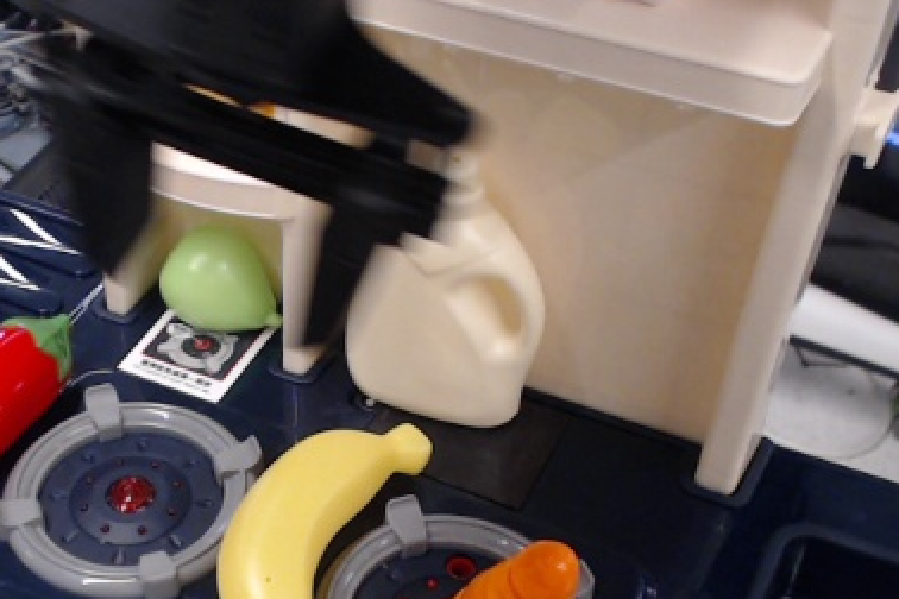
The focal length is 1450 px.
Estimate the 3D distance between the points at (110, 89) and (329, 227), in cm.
5.9
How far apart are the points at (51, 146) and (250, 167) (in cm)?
4.6
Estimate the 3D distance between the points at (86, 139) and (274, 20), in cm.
5.7
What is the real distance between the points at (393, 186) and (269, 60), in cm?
3.8
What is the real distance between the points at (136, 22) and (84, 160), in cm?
3.5
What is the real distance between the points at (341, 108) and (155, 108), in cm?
4.7
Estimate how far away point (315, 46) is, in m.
0.309
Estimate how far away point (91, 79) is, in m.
0.319
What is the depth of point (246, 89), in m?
0.301
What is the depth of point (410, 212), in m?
0.319
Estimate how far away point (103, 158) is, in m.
0.332
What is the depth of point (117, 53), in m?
0.329
